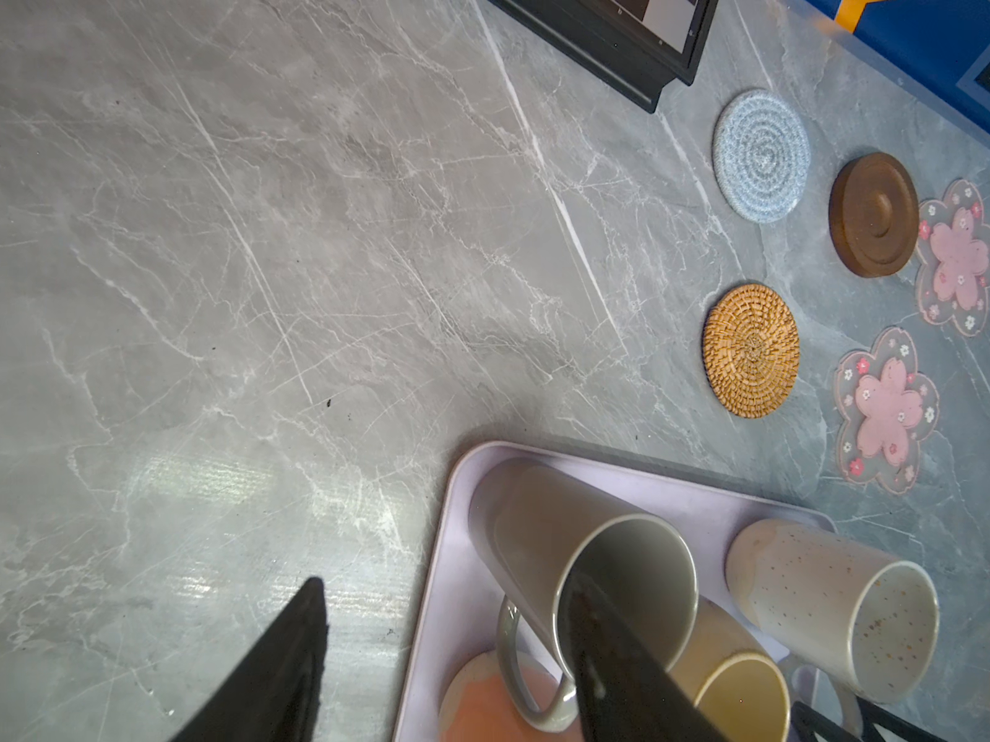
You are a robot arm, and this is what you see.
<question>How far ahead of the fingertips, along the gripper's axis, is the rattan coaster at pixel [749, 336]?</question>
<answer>Roughly 267 mm.</answer>
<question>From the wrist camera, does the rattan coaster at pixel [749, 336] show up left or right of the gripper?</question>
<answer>Going by the photo, right.</answer>
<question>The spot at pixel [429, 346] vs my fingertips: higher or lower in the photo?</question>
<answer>The spot at pixel [429, 346] is higher in the photo.</answer>
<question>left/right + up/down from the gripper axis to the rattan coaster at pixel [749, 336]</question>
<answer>Move 258 mm to the right and 53 mm down.</answer>
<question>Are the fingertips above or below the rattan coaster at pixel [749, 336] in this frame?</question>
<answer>The fingertips appear below the rattan coaster at pixel [749, 336] in the frame.</answer>
